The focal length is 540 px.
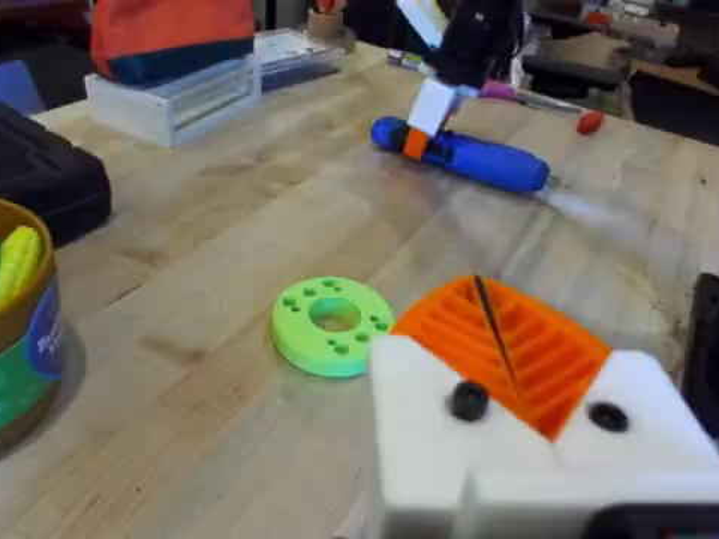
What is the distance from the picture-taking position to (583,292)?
482mm

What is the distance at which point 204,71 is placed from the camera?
2.097ft

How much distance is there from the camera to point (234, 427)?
1.071 feet

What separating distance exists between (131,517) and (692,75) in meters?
1.985

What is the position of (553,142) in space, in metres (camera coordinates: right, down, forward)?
(0.261, -0.170, 0.743)

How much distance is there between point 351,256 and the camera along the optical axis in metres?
0.480

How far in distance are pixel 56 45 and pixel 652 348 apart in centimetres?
353.3

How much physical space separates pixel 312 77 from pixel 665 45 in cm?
142.9

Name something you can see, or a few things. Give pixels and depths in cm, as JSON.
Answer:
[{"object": "smooth rounded barrel", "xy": [477, 154], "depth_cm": 59.9}]

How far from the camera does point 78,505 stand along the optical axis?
27.7 centimetres

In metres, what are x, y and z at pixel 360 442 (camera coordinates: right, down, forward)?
(0.000, 0.105, 0.330)

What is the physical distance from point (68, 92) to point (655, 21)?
246.0cm

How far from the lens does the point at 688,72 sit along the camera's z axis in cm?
172.9

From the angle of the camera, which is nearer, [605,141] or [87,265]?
[87,265]

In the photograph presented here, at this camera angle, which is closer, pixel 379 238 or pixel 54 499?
pixel 54 499

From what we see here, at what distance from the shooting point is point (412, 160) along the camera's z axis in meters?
0.647

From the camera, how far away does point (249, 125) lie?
2.184 feet

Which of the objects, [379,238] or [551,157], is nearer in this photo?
[379,238]
